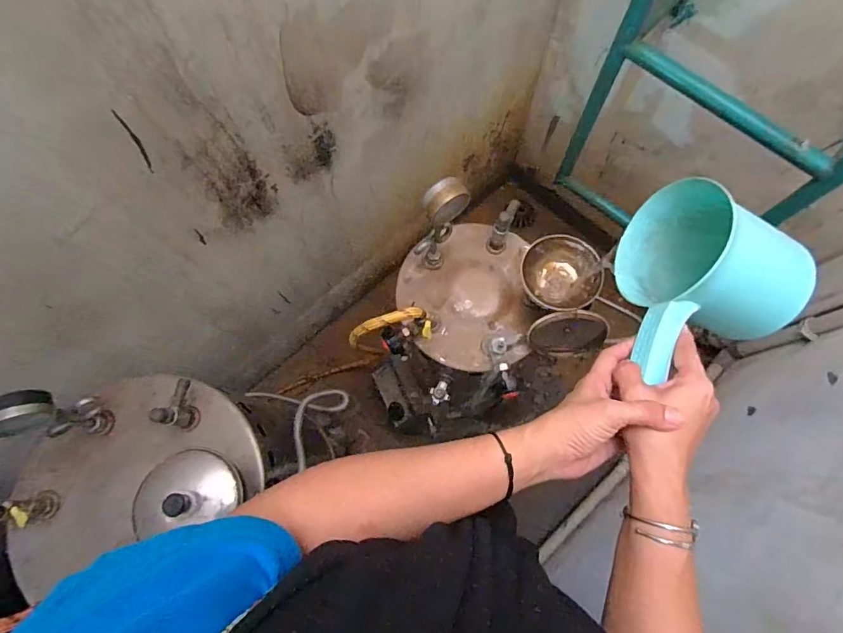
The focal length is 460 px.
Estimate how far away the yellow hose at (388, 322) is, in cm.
66.4
